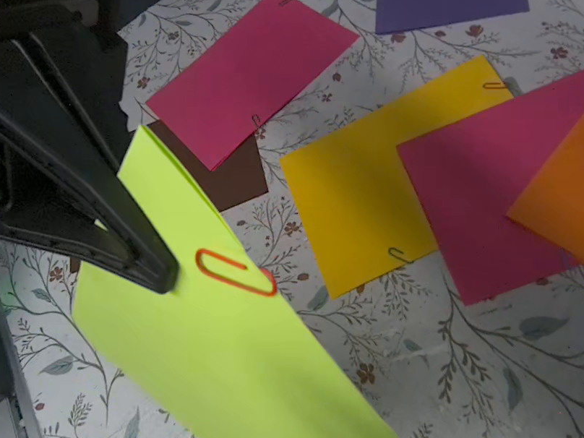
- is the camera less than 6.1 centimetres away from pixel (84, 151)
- No
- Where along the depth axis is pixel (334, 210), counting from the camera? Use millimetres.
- About 417 millimetres
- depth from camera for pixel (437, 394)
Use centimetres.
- About 32.2 centimetres
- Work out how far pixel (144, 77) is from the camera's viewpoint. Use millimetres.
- About 592 millimetres
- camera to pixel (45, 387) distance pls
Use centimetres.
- About 42.2 centimetres
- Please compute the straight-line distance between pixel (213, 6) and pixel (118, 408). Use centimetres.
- About 45.7 centimetres
